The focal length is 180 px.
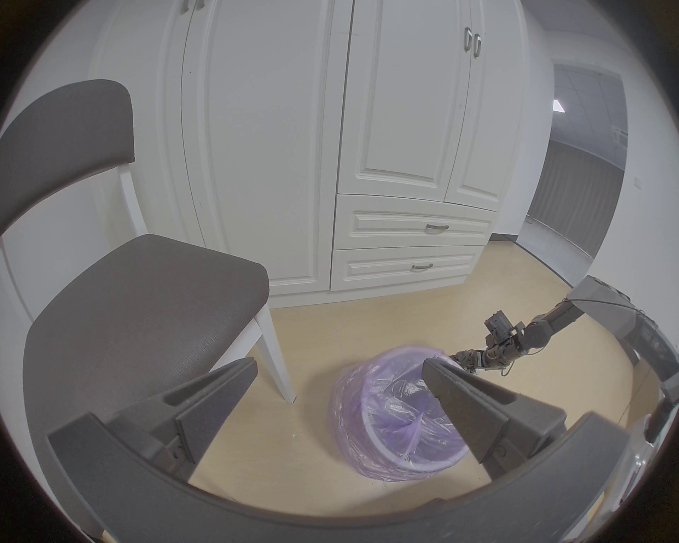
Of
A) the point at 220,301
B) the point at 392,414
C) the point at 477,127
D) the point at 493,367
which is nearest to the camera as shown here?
the point at 220,301

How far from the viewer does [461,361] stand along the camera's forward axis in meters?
0.469

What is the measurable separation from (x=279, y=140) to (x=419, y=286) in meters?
0.806

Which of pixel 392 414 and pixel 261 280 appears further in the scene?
pixel 392 414

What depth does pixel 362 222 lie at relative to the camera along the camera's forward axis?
56.4cm

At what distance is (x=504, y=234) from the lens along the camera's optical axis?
1.627 m

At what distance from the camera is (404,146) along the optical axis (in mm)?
446

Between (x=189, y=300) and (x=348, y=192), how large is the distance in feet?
1.535

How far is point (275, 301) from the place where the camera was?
685mm

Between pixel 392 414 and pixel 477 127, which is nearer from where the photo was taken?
pixel 392 414

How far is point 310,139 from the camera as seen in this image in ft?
1.282

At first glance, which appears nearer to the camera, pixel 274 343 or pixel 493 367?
pixel 274 343

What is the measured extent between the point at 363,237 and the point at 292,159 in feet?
1.051

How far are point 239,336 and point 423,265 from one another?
2.462ft

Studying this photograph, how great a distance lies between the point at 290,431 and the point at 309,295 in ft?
1.533

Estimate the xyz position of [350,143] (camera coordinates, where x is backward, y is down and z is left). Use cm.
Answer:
(-41.7, -33.7, -3.0)

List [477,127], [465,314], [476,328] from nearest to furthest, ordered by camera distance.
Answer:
[477,127]
[476,328]
[465,314]

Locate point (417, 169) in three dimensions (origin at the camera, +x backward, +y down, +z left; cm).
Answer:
(-49.7, -31.8, -24.1)

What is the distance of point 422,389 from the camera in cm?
33.3

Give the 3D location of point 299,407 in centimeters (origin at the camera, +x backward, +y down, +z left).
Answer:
(-42.7, 37.3, 11.0)

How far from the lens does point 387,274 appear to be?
0.734 m

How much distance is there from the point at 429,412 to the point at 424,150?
26.69 inches

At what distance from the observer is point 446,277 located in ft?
2.785
